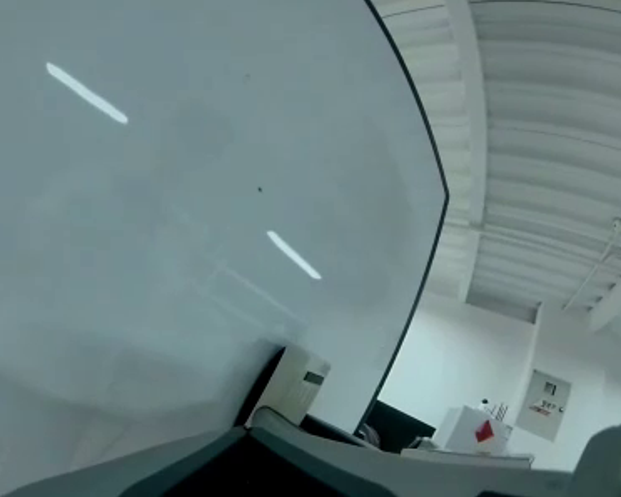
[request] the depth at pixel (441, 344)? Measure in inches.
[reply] It's about 113.2 inches away.
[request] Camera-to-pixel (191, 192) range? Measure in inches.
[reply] I'd say 6.3 inches.
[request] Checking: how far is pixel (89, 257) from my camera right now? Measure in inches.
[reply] Around 4.4 inches.
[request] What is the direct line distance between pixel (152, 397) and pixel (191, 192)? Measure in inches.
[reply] Looks like 6.0 inches.
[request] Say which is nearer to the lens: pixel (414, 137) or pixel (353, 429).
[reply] The closer one is pixel (353, 429).
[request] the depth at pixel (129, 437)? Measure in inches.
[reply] Roughly 4.8 inches.
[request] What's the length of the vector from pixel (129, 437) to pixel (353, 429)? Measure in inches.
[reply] Roughly 15.4 inches.
